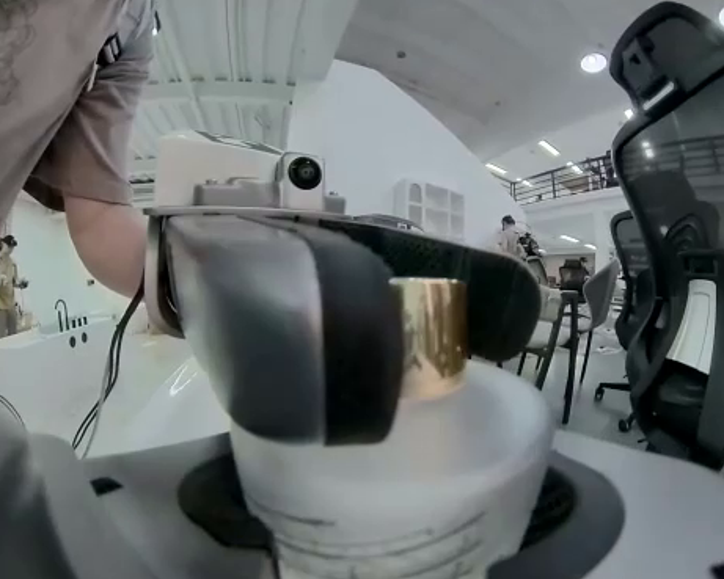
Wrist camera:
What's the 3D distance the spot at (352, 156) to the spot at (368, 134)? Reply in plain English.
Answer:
Around 0.37 m.
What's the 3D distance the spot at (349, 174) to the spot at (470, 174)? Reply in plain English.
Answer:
Around 1.87 m.
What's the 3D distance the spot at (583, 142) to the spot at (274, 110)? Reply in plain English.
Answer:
Around 5.83 m.
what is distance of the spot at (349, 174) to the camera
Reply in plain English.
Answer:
Depth: 2.31 m.
